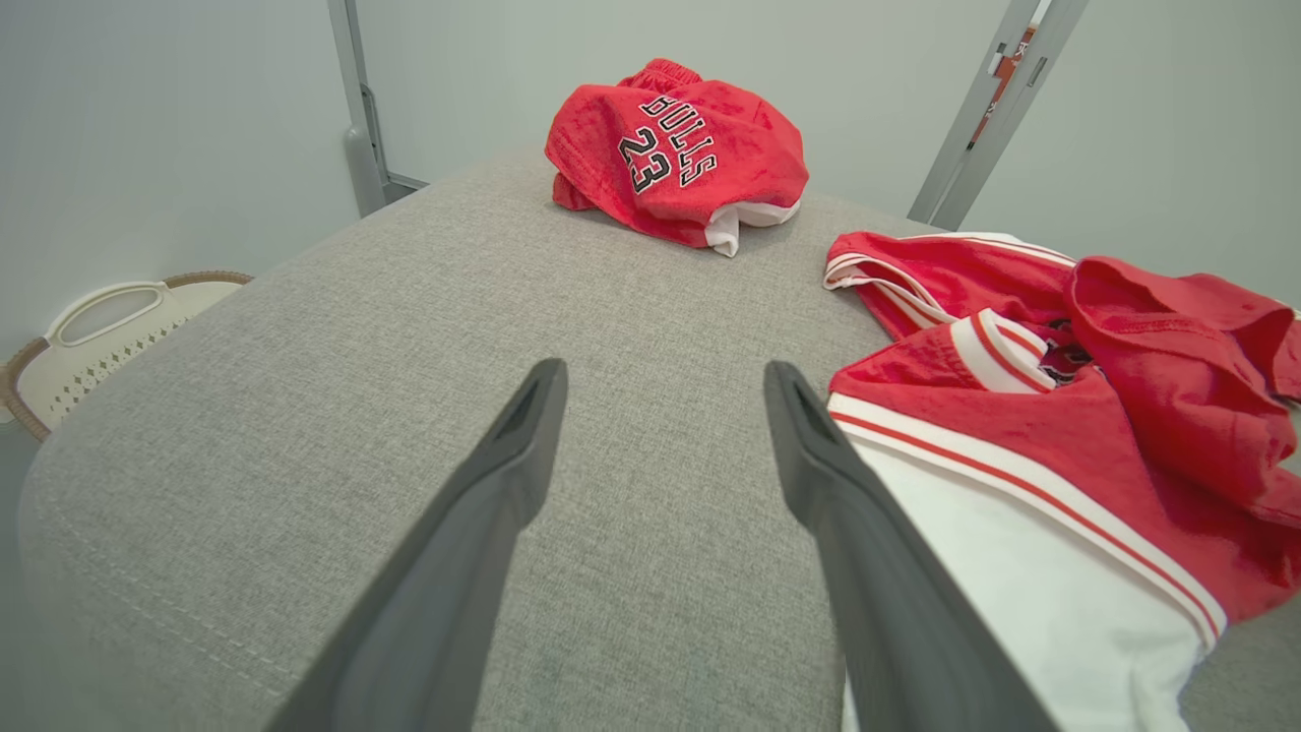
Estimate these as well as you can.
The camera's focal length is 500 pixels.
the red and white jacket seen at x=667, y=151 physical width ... 11.7 cm.
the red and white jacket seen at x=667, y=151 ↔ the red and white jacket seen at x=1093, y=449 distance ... 26.3 cm.
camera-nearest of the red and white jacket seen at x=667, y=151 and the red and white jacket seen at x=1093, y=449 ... The red and white jacket seen at x=1093, y=449.
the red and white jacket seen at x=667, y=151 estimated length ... 16.9 cm.
